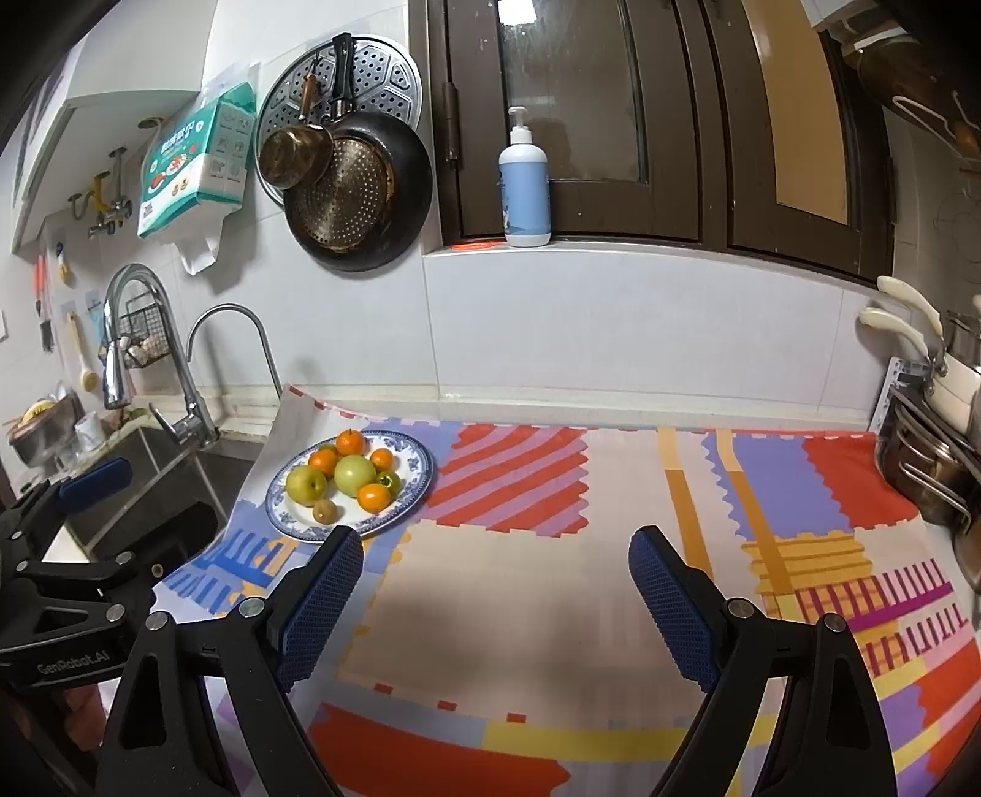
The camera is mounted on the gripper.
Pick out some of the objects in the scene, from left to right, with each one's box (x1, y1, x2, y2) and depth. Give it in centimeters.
1. small metal saucepan: [258, 65, 334, 190], 30.9 cm
2. blue and white plate: [265, 430, 435, 543], 46.5 cm
3. black frying pan: [284, 33, 432, 272], 38.0 cm
4. green apple: [285, 465, 327, 507], 39.0 cm
5. orange fruit: [308, 447, 340, 478], 44.3 cm
6. green apple: [334, 455, 376, 498], 40.3 cm
7. orange fruit: [335, 429, 365, 457], 47.9 cm
8. orange fruit: [357, 483, 392, 514], 38.7 cm
9. orange fruit: [369, 448, 394, 471], 45.1 cm

